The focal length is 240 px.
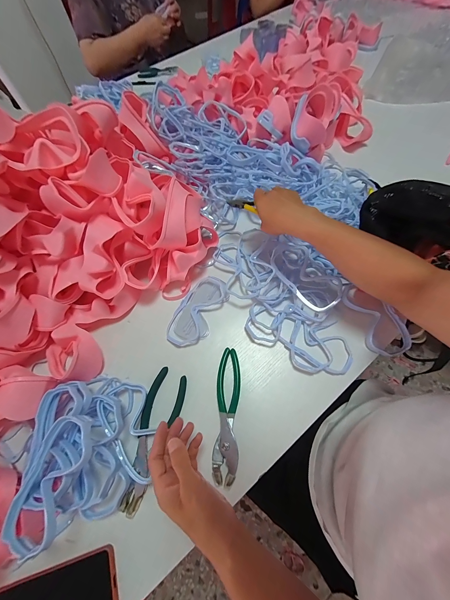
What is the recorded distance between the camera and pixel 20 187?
41.6cm

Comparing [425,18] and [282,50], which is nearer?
[282,50]

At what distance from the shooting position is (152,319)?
1.604ft

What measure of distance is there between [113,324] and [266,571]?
40.9 centimetres

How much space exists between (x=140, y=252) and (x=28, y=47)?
1.678 metres

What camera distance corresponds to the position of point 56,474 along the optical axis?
0.289 meters

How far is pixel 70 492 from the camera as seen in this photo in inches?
12.85

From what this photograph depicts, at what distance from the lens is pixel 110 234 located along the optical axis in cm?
40.8

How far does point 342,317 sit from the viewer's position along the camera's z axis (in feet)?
1.489

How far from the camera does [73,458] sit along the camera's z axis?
1.050 feet

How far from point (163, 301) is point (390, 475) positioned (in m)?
0.435

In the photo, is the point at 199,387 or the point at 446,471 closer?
the point at 446,471

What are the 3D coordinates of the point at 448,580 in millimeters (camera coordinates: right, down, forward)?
(155, 194, 161)

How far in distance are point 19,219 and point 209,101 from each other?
0.556m

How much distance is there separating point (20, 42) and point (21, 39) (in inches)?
0.47

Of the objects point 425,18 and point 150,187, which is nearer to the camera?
point 150,187

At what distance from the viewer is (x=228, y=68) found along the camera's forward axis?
723mm

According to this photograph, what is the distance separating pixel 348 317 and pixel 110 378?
454 millimetres

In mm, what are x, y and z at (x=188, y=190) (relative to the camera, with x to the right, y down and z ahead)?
(-73, -219, 479)

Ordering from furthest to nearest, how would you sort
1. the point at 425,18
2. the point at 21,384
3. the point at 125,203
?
1. the point at 425,18
2. the point at 125,203
3. the point at 21,384

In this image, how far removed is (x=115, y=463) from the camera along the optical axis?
0.332 meters

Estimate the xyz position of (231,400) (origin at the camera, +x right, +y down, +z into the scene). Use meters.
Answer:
(0.011, 0.168, 0.394)

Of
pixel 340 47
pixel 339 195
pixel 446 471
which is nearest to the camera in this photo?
pixel 446 471
